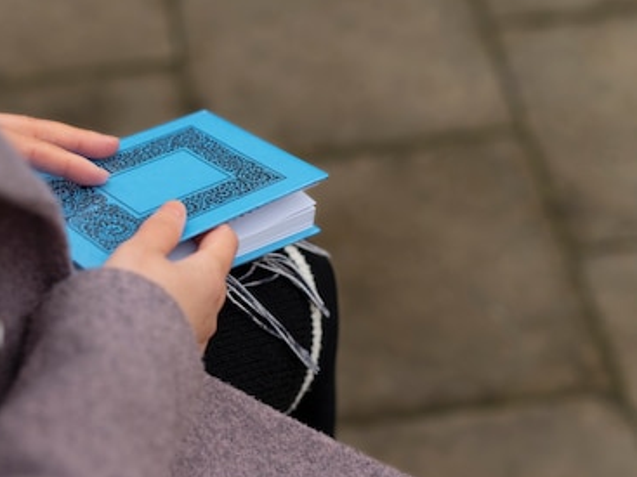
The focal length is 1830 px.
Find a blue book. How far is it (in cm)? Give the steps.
Location: (195, 181)
Opposite edges: (59, 198), (323, 177)
Span in the image = sqrt((323 - 59)^2 + (198 - 177)^2) = 265 px
True span ≈ 16.0 cm
Distance from the camera = focal length * true span / span in the image = 1830 * 16.0 / 265 = 110.5 cm
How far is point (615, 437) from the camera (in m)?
1.627
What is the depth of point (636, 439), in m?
1.621
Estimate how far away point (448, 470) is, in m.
1.615
